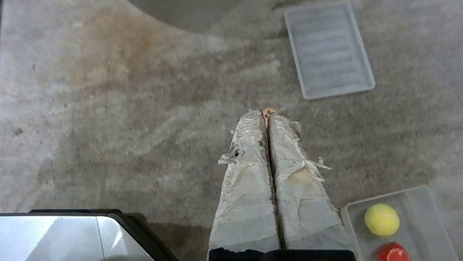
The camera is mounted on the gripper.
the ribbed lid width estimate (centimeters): 18.4
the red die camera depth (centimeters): 53.0
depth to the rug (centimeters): 68.9
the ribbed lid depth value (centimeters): 71.0
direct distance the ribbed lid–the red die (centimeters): 50.8
